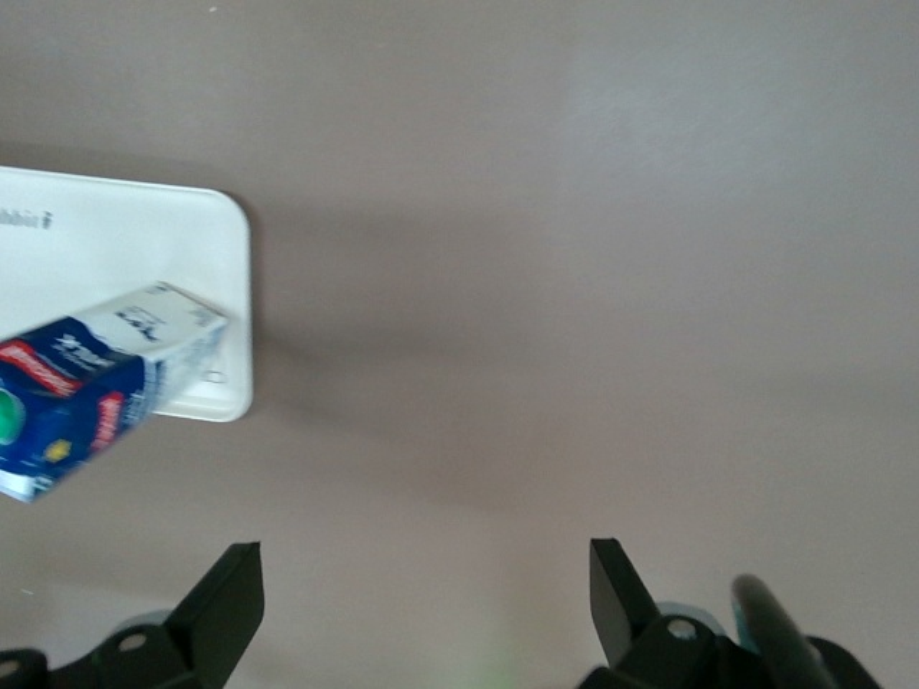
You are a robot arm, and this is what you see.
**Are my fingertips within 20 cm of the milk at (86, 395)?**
nope

